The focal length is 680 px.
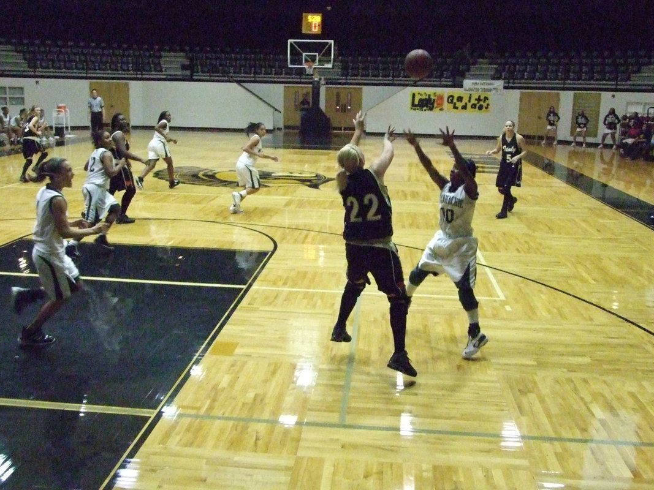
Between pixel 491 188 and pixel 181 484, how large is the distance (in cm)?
1224

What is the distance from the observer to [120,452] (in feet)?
12.7

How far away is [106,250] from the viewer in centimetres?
846

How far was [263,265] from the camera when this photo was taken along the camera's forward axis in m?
7.99

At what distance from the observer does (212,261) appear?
8100mm

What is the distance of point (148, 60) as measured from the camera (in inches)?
1208

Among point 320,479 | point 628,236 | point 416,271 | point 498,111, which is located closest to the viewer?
point 320,479

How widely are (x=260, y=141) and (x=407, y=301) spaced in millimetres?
6564

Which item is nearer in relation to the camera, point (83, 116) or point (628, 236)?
point (628, 236)

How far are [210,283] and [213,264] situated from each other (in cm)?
74

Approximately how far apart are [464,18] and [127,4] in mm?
15607

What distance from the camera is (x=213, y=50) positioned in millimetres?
31777

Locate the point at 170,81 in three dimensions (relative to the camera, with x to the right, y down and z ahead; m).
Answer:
(-6.96, -7.28, 29.90)

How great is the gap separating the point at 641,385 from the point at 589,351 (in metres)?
0.64

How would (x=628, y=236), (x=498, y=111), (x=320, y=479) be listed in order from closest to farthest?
(x=320, y=479) < (x=628, y=236) < (x=498, y=111)

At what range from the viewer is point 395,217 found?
36.4 ft

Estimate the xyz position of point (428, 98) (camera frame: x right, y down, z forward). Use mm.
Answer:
(4303, -6223, 28902)

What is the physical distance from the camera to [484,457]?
3.96m

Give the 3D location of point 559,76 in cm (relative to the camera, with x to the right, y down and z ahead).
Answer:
(969, -703, 2835)

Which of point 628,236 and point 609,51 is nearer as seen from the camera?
point 628,236

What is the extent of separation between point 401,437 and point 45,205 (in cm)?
313

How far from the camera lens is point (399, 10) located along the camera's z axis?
31823 millimetres

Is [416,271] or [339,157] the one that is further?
[416,271]
